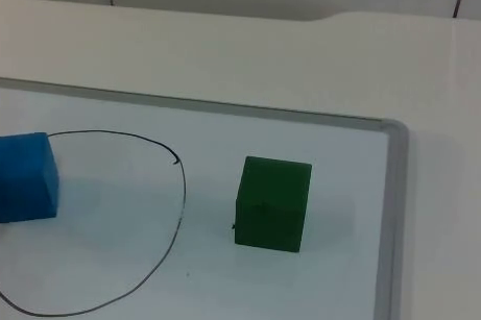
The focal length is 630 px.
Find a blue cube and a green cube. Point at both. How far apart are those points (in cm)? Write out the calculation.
Blue cube: pixel (19, 176), depth ≈ 47.6 cm
Green cube: pixel (272, 204), depth ≈ 44.5 cm
Difference across the image ≈ 18.6 cm
Depth difference = 47.6 − 44.5 = 3.1 cm
Straight-line distance = √(difference across the image² + depth difference²) = √(18.6² + 3.1²) = 18.9 cm
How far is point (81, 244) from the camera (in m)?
0.495
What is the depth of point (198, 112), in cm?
59.6
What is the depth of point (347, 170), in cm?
53.2
